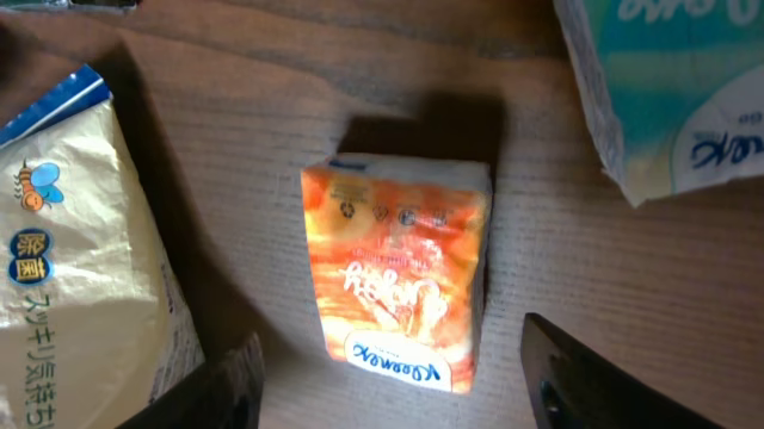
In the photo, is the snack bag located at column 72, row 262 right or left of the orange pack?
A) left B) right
A
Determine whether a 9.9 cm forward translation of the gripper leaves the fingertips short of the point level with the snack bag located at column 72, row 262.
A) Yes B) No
B
